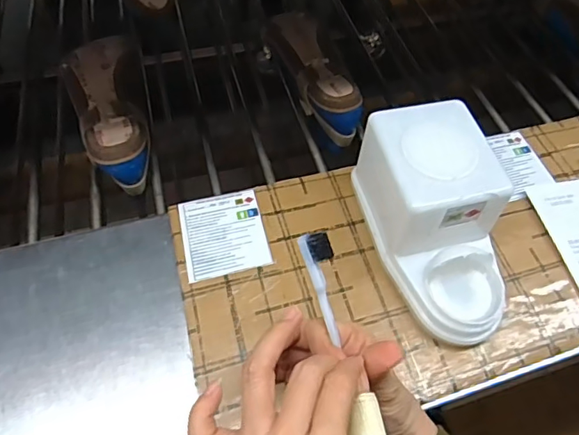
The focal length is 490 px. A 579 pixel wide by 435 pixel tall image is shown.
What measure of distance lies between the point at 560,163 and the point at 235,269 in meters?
0.38

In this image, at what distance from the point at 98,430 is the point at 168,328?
0.08 m

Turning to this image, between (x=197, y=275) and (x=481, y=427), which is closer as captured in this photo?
(x=197, y=275)

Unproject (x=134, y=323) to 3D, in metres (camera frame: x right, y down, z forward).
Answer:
(-0.130, 0.086, 0.442)

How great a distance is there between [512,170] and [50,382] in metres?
0.48

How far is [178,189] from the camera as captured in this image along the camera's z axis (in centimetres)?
88.5

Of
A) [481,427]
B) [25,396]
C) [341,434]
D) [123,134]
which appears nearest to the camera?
[341,434]

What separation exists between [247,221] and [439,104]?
21.5 centimetres

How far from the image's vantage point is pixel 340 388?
0.903ft

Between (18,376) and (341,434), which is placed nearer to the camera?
(341,434)

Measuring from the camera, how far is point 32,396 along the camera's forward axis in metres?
0.41

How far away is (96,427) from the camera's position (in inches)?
15.81

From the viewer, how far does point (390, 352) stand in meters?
0.31

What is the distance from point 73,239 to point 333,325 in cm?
27.5

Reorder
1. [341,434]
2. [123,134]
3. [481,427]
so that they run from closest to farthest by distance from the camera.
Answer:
[341,434]
[123,134]
[481,427]

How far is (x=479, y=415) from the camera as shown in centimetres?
114.3

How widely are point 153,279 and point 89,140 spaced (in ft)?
0.60

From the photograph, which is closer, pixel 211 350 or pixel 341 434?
pixel 341 434

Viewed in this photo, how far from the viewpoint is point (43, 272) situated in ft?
1.51

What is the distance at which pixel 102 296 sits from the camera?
0.45m

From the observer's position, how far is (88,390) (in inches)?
16.31

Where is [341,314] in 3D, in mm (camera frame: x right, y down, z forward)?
(47, 81, 442)

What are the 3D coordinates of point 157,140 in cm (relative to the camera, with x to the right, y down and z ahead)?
(-24.8, -15.1, 93.4)
